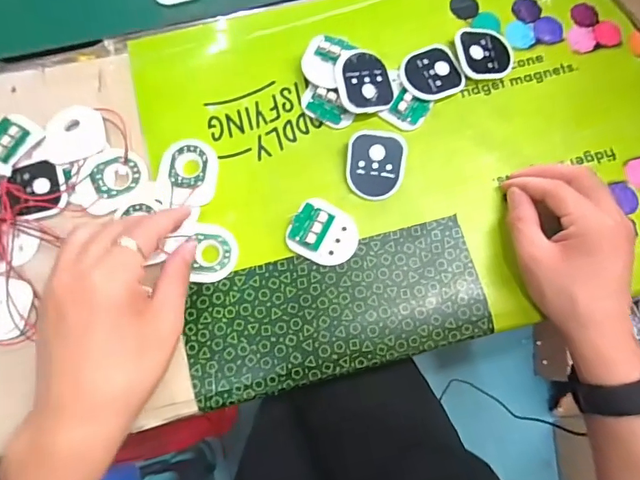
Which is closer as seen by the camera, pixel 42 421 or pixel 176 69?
pixel 42 421

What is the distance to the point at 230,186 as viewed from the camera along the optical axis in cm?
38.2

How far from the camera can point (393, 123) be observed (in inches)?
15.60

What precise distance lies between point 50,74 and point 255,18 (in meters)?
0.195

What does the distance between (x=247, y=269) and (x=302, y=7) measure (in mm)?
256

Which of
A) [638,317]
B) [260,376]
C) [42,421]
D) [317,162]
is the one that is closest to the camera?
[42,421]

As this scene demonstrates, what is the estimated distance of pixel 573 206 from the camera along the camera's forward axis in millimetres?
326

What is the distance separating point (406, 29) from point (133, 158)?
28.1 centimetres

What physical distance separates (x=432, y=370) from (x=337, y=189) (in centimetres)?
82.5

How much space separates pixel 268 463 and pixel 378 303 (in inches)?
9.33

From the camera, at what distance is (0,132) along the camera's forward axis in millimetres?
381

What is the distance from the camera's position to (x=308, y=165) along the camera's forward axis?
1.283 feet

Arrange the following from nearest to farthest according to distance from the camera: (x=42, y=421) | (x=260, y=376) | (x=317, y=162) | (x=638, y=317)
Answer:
(x=42, y=421) → (x=260, y=376) → (x=317, y=162) → (x=638, y=317)

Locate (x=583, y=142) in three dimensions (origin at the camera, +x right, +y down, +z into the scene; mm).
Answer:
(242, -90, 404)

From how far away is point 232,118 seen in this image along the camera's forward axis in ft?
1.302

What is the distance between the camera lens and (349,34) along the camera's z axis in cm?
42.0

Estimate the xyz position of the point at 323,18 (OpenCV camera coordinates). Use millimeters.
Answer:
(3, -210, 419)

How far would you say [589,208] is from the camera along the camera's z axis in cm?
32.2

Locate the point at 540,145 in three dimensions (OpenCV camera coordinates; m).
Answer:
(0.202, -0.086, 0.402)

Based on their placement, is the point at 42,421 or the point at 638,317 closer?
the point at 42,421

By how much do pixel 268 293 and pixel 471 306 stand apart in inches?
6.61

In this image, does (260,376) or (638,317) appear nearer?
(260,376)

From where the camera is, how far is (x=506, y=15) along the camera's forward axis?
1.406 feet
